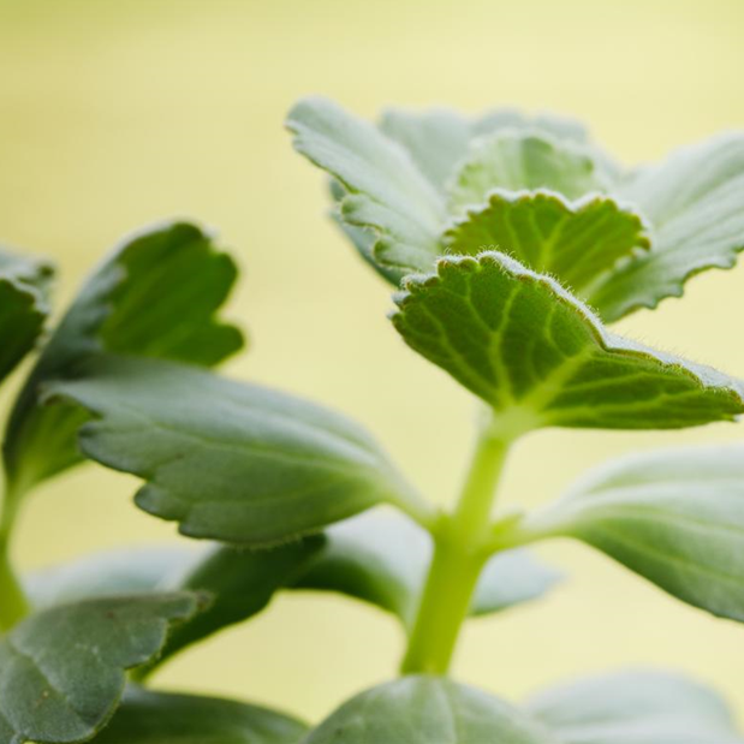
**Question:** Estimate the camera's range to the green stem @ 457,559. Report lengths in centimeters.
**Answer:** The depth is 19.4 centimeters.

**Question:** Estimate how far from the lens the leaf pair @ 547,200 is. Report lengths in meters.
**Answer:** The camera is 0.178 meters from the leaf pair @ 547,200.

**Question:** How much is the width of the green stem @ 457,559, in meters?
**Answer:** About 0.005 meters across.

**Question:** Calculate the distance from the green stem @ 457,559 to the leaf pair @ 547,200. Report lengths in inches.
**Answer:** It's about 1.5 inches.

